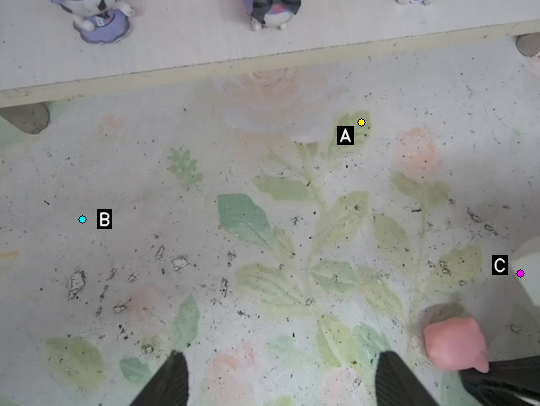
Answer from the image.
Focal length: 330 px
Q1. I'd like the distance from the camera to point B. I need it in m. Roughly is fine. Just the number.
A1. 0.25

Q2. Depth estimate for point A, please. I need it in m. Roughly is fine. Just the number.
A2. 0.28

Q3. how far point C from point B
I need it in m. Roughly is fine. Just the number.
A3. 0.28

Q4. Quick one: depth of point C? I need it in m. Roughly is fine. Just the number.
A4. 0.17

